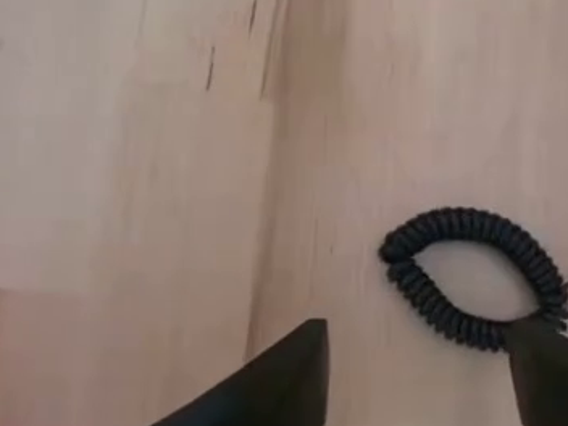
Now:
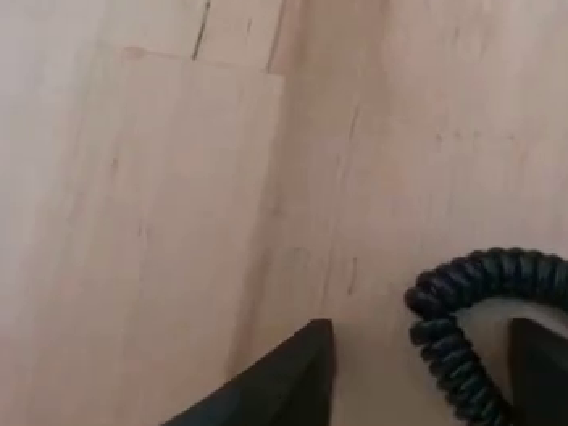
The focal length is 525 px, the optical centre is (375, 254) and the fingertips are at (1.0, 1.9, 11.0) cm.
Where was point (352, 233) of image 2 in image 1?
[330, 208]
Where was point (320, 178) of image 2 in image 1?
[305, 172]
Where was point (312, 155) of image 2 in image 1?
[298, 157]
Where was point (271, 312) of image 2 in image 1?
[277, 268]
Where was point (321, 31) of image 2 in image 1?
[297, 69]
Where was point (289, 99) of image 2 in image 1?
[279, 119]
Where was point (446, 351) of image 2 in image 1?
[411, 283]
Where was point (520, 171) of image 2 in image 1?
[443, 158]
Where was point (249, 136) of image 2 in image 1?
[252, 146]
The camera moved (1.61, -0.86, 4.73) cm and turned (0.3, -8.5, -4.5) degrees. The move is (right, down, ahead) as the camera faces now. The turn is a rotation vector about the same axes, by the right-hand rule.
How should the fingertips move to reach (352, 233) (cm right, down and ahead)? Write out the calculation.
In image 1: (330, 208)
Lens distortion: small
Without the rotation = (330, 208) rotated by (-0.3, 8.5, 4.5) degrees = (412, 211)
Shift in x = 412 - 352 = 60 px
Pixels from centre = 412 - 375 = 37 px
Depth = (focal length * move right - pixels from centre * move ahead) / shift = (525 * 1.61 - 37 * 4.73) / 60 = (845.25 - 175.01) / 60 = 670.24 / 60 = 11.2 cm
Right of the camera = (x - centre x) * depth / focal length = (352 - 375) * 11.2 / 525 = -0.5 cm
Down from the camera = (y - centre y) * depth / focal length = (233 - 254) * 11.2 / 525 = -0.4 cm
From the fingertips = (right, down, depth) - fingertips = (-0.5, -0.4, 11.2) - (1.0, 1.9, 11.0) = (-1.5, -2.3, 0.2) cm
Between the fingers? no
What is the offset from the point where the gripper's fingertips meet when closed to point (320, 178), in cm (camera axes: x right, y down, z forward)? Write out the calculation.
In image 1: (305, 172)
Lens distortion: small
Without the rotation = (305, 172) rotated by (-0.3, 8.5, 4.5) degrees = (390, 173)
Shift in x = 390 - 320 = 70 px
Pixels from centre = 390 - 375 = 15 px
Depth = (focal length * move right - pixels from centre * move ahead) / shift = (525 * 1.61 - 15 * 4.73) / 70 = (845.25 - 70.95) / 70 = 774.3 / 70 = 11.1 cm
Right of the camera = (x - centre x) * depth / focal length = (320 - 375) * 11.1 / 525 = -1.2 cm
Down from the camera = (y - centre y) * depth / focal length = (178 - 254) * 11.1 / 525 = -1.6 cm
From the fingertips = (right, down, depth) - fingertips = (-1.2, -1.6, 11.1) - (1.0, 1.9, 11.0) = (-2.2, -3.5, 0.1) cm
Between the fingers? no
